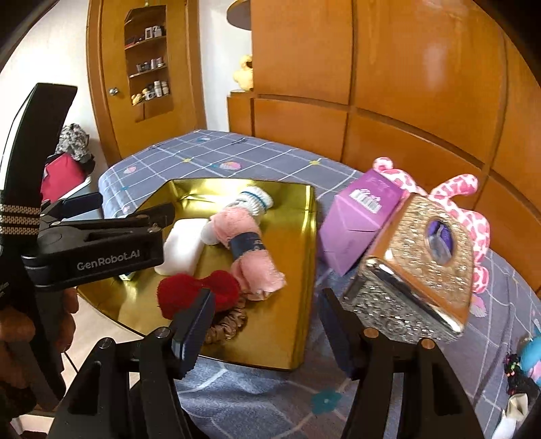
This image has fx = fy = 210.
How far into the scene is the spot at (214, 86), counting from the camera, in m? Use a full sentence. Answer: The depth of the spot at (214, 86) is 1.468 metres.
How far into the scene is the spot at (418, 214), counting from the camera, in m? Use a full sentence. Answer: The depth of the spot at (418, 214) is 0.178 metres.
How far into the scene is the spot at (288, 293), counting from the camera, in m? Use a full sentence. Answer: The depth of the spot at (288, 293) is 0.237 metres.
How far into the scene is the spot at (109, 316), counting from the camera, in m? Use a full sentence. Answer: The depth of the spot at (109, 316) is 0.205 metres.
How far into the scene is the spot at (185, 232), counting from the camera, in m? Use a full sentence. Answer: The depth of the spot at (185, 232) is 0.285 metres.
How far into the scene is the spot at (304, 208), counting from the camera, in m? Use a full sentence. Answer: The depth of the spot at (304, 208) is 0.351 metres.
